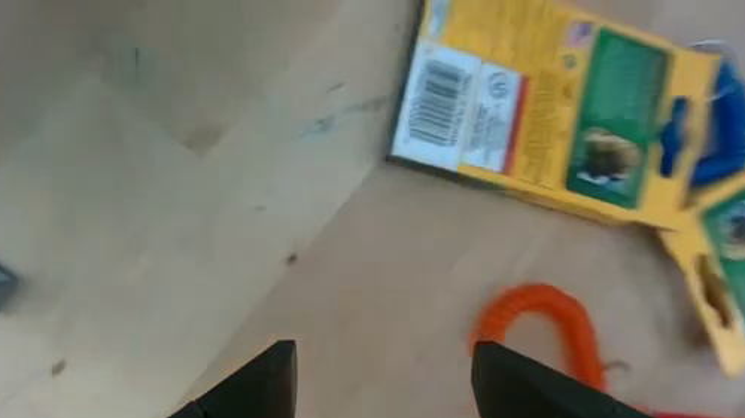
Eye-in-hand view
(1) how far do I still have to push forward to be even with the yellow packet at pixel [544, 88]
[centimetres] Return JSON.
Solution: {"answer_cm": 8.9}
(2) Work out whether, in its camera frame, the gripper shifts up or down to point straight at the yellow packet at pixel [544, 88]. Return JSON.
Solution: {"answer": "up"}
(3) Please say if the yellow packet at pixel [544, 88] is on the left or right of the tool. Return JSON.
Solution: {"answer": "right"}
